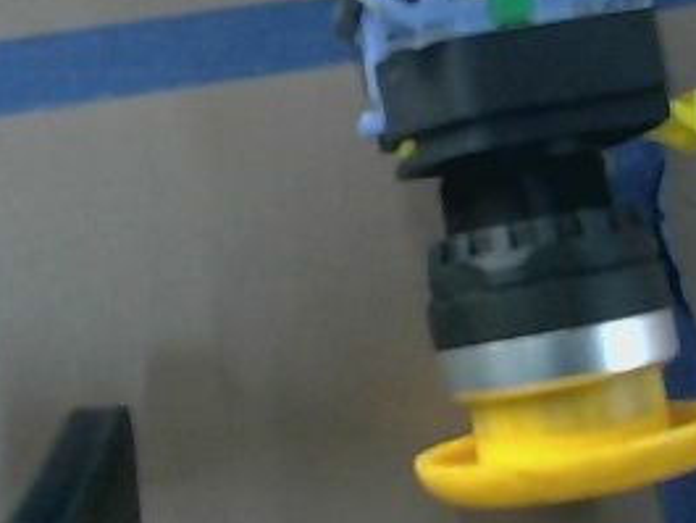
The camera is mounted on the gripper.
From the camera's viewpoint, the closer of the point at <592, 101> and the point at <182, 43> is the point at <592, 101>.
From the camera's viewpoint, the closer of the point at <474, 279> and the point at <169, 272> is the point at <474, 279>.
Looking through the camera, the point at <300, 408> is about 165 mm away.
The distance of the point at <324, 366> from the point at <19, 300> is about 40 mm.
